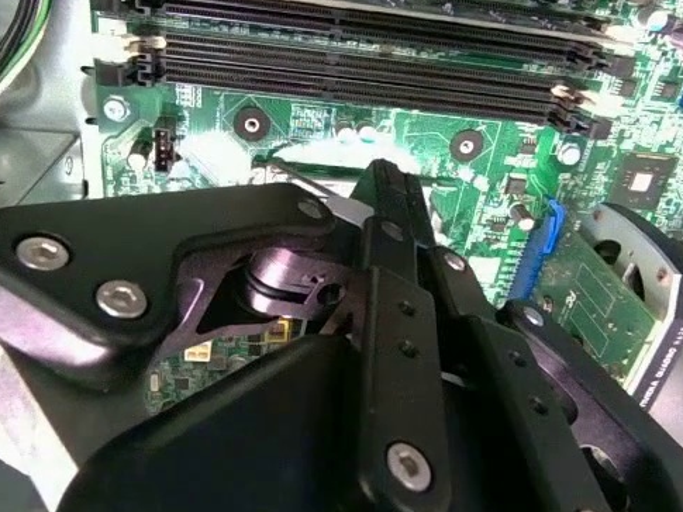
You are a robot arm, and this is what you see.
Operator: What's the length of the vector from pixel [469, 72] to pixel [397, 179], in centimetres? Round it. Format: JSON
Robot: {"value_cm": 5}
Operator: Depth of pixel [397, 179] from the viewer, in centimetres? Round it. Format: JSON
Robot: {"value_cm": 16}
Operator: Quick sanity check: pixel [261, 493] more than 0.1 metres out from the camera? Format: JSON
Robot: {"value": false}
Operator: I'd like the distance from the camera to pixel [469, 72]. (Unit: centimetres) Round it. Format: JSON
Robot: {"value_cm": 18}
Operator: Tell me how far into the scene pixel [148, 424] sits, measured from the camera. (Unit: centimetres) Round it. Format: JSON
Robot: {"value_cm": 7}
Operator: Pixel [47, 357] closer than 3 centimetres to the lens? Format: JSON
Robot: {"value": false}
